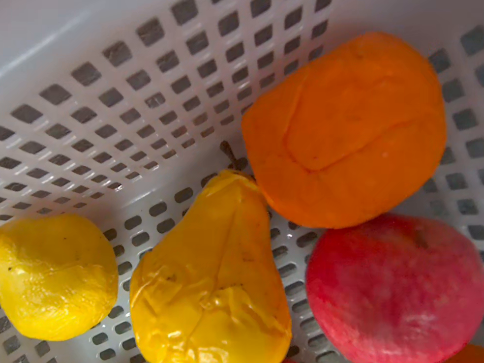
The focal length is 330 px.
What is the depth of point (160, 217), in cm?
18.0
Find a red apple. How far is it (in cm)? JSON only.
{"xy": [394, 279], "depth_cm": 10.8}
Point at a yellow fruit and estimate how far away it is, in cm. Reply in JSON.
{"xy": [211, 320], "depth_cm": 11.4}
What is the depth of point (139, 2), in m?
0.08
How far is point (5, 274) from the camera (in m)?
0.13
